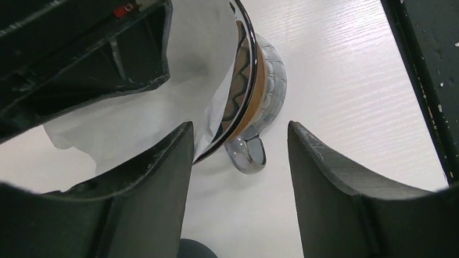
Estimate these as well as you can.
Tell me the along-axis distance from the gripper's tips to the loop handle at (x=249, y=154). Give it in centimeters. Format: JSON

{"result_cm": 5.5}

L/R offset to the loop handle at (x=249, y=154) from the tips, in centimeters? Format: JSON Use signs: + is left.

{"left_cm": -0.7}

